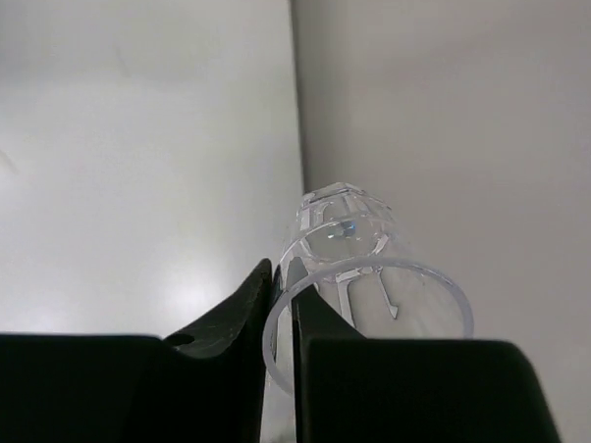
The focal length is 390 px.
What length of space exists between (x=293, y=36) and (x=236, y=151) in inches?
4.74

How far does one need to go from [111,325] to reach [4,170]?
148 mm

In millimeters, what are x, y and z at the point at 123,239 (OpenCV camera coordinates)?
(-144, 15, 322)

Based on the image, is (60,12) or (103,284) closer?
(60,12)

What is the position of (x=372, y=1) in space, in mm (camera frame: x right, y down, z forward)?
(62, -176, 304)

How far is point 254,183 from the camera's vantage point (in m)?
0.362

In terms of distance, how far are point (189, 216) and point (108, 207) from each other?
66 millimetres

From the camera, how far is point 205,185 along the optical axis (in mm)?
343

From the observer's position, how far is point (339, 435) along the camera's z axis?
2.9 cm

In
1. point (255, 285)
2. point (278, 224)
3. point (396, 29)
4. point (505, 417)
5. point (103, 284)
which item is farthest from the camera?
point (278, 224)

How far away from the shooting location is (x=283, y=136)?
1.192 feet

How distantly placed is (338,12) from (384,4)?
0.145 feet

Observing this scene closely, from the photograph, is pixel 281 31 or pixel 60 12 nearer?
pixel 60 12

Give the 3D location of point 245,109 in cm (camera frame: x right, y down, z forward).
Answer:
(-4.4, -10.1, 34.4)

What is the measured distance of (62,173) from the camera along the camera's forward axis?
294mm

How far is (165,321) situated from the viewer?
1.153ft

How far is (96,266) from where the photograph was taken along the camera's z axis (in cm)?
31.7

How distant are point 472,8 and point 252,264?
0.275 meters

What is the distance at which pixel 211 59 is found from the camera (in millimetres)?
324

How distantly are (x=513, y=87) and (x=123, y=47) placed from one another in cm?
28.6

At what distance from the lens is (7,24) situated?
26.3 cm

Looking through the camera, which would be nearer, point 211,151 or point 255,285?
point 255,285

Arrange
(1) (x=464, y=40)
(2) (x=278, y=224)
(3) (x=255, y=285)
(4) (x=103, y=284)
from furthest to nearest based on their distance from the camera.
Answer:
1. (2) (x=278, y=224)
2. (4) (x=103, y=284)
3. (1) (x=464, y=40)
4. (3) (x=255, y=285)
